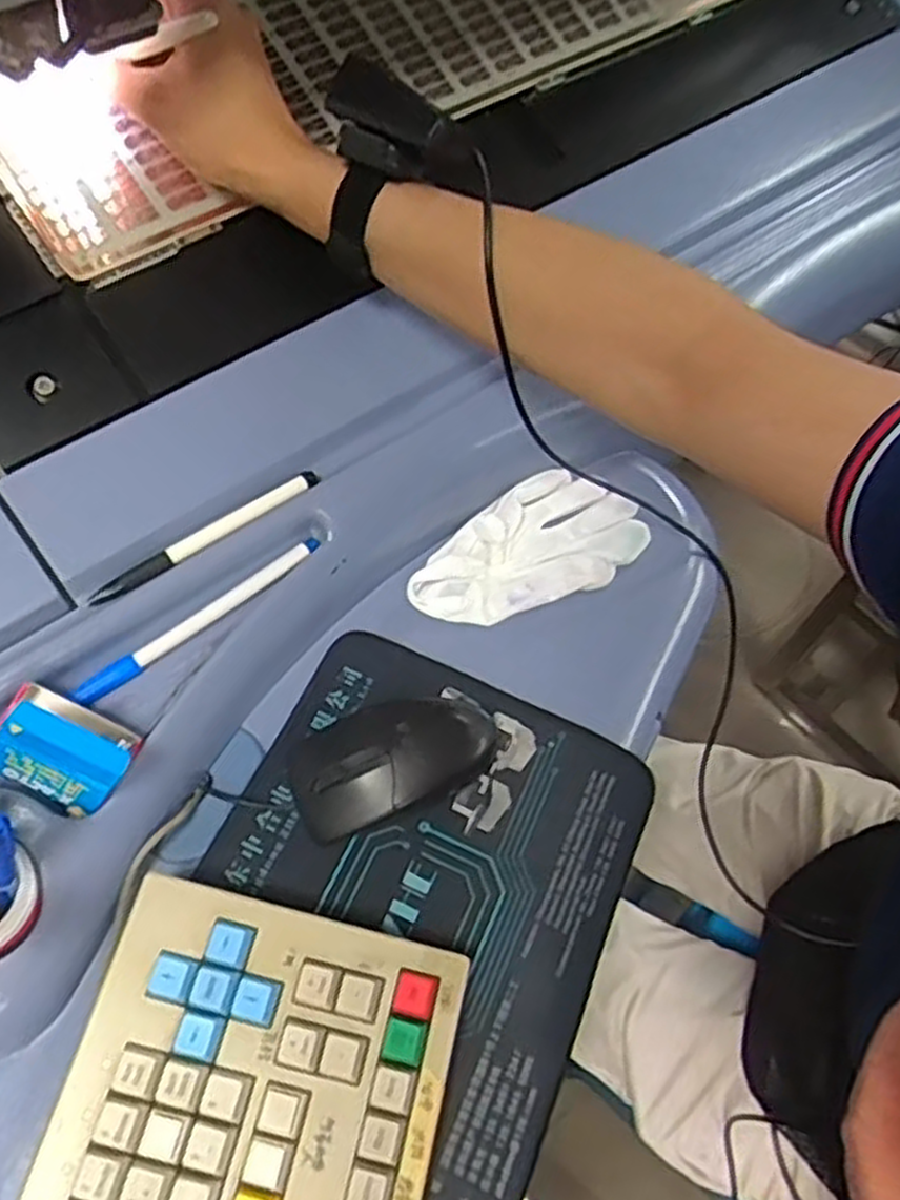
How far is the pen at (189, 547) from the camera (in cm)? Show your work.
Opposite edges: (89, 603), (317, 475)
Physical size parallel to the image plane: about 13.9 cm
Apparent size = sqrt((317 - 89)^2 + (603 - 475)^2) = 261 px
Focal length: about 840 px
Distance = focal length * physical size / apparent size = 840 * 13.9 / 261 = 44.7 cm
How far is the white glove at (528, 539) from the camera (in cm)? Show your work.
Opposite edges: (442, 621), (617, 495)
Physical size parallel to the image plane: about 13.3 cm
Apparent size = sqrt((617 - 442)^2 + (621 - 495)^2) = 216 px
Distance = focal length * physical size / apparent size = 840 * 13.3 / 216 = 51.7 cm
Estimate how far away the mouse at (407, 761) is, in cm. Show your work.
Opposite edges: (294, 803), (491, 718)
Physical size parallel to the image plane: about 11.4 cm
Apparent size = sqrt((491 - 294)^2 + (803 - 718)^2) = 215 px
Distance = focal length * physical size / apparent size = 840 * 11.4 / 215 = 44.5 cm
